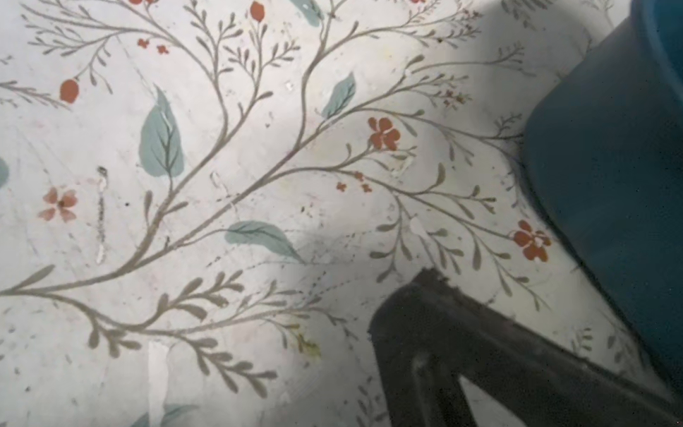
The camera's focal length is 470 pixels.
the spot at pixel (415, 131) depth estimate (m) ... 0.211
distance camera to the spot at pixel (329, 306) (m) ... 0.154
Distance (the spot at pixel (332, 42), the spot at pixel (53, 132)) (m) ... 0.120
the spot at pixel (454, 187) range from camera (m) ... 0.207
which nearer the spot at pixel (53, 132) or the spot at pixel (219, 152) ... spot at pixel (53, 132)
